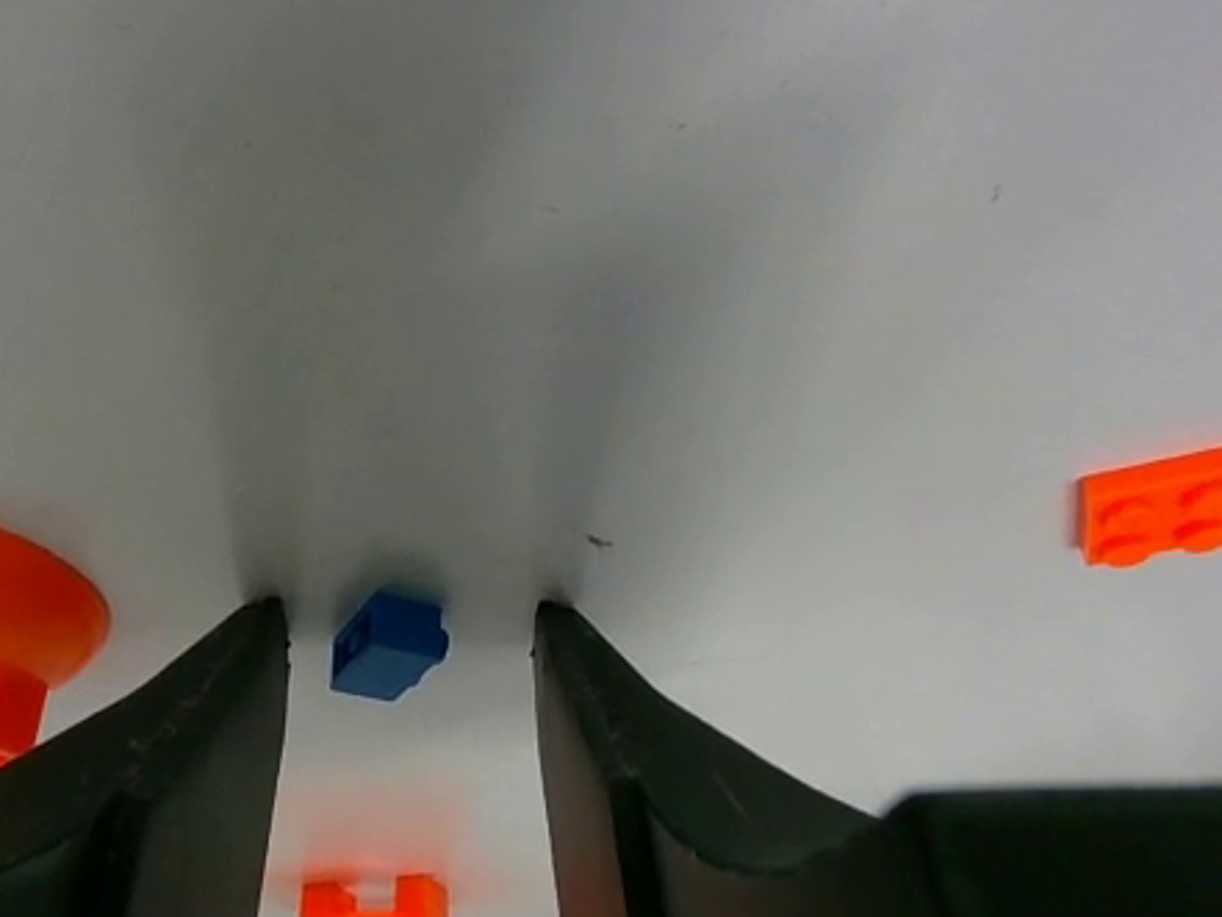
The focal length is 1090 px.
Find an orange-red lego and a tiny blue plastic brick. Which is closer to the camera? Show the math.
Orange-red lego: at (1181, 502), depth ≈ 12.1 cm
Tiny blue plastic brick: at (394, 641), depth ≈ 14.1 cm
Comparison: 12.1 < 14.1
Closer to the camera: orange-red lego
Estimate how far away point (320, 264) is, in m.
0.095
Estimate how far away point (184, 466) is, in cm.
12.0
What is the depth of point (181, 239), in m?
0.092
